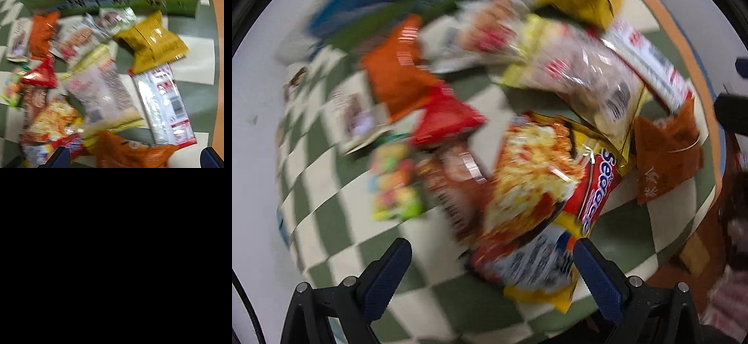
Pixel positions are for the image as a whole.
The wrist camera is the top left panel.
The silver-and-red wrapper @ (164, 105) sits 21.8 centimetres from the camera.
The maximum extent of the silver-and-red wrapper @ (164, 105) is roughly 11.4 centimetres.
Edge to edge, the silver-and-red wrapper @ (164, 105) spans 5.6 centimetres.
As the crow flies, the yellow bag @ (154, 42) to the mat @ (191, 72) is 7.3 centimetres.
The orange packet @ (133, 162) has a depth from the camera of 19.6 centimetres.
